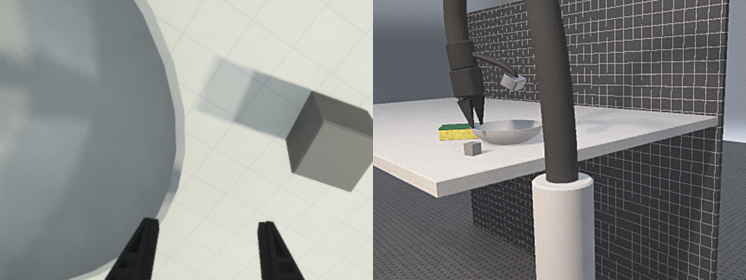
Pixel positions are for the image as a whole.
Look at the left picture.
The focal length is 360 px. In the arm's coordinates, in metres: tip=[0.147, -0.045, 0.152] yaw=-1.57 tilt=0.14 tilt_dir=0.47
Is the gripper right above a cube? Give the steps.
Cube: pixel (333, 142)
Where the gripper would land: (219, 138)
Gap right in the image ≈ 0.044 m
Gap up in the image ≈ 0.018 m
Image right, in the arm's axes = (cos(yaw), sin(yaw)) = (cos(-1.57), sin(-1.57)) = (0.001, -1.000)
Image up, in the arm's axes = (-sin(yaw), cos(yaw)) = (1.000, 0.001)
Move = gap right * image right + gap up * image up = 0.044 * (0.001, -1.000) + 0.018 * (1.000, 0.001) = (0.018, -0.044) m
Goal = tip + move = (0.147, -0.045) + (0.018, -0.044) = (0.165, -0.089) m
Length of the move = sqrt(0.018^2 + (-0.044)^2) = 0.048 m
Lined up (within 0.02 m)? 0.048 >= 0.02, so no
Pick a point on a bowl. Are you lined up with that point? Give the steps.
Bowl: pixel (44, 100)
Where the gripper would land: (219, 138)
Gap right in the image ≈ -0.077 m
Gap up in the image ≈ 0.016 m
Image right, in the arm's axes = (cos(yaw), sin(yaw)) = (cos(-1.57), sin(-1.57)) = (0.001, -1.000)
Image up, in the arm's axes = (-sin(yaw), cos(yaw)) = (1.000, 0.001)
Move = gap right * image right + gap up * image up = -0.077 * (0.001, -1.000) + 0.016 * (1.000, 0.001) = (0.016, 0.077) m
Goal = tip + move = (0.147, -0.045) + (0.016, 0.077) = (0.163, 0.032) m
Length of the move = sqrt(0.016^2 + 0.077^2) = 0.079 m
Lined up (within 0.02 m)? 0.079 >= 0.02, so no
